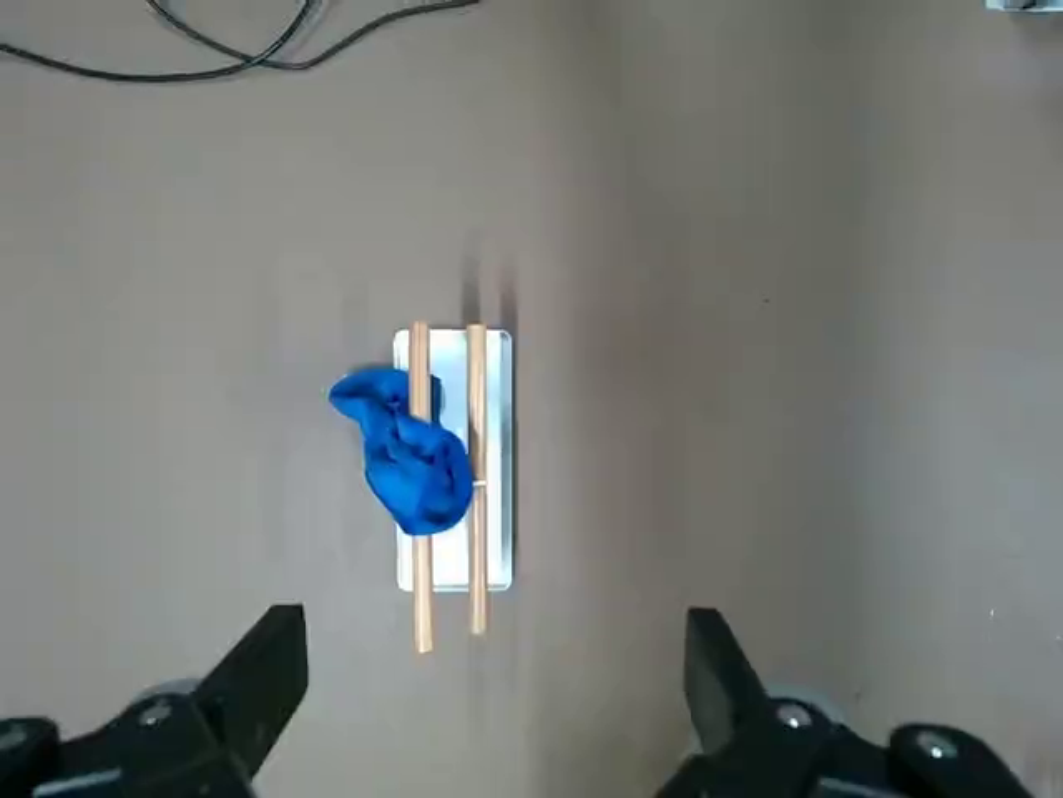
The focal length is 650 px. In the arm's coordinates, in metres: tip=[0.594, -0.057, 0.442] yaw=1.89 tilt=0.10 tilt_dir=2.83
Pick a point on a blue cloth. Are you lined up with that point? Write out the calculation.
Blue cloth: pixel (419, 472)
Going straight down, the gripper lands at: (505, 441)
Offset right in the picture ≈ -0.059 m
Offset up in the picture ≈ -0.006 m
Picture right, in the arm's axes = (cos(yaw), sin(yaw)) = (cos(1.89), sin(1.89)) = (-0.314, 0.949)
Picture up, in the arm's axes = (-sin(yaw), cos(yaw)) = (-0.949, -0.314)
Move = offset right * picture right + offset up * picture up = -0.059 * (-0.314, 0.949) + (-0.006) * (-0.949, -0.314) = (0.024, -0.054) m
New position = tip + move = (0.594, -0.057) + (0.024, -0.054) = (0.618, -0.111) m
Distance to move = sqrt(0.024^2 + (-0.054)^2) = 0.059 m
Lined up (within 0.02 m)? 0.059 >= 0.02, so no
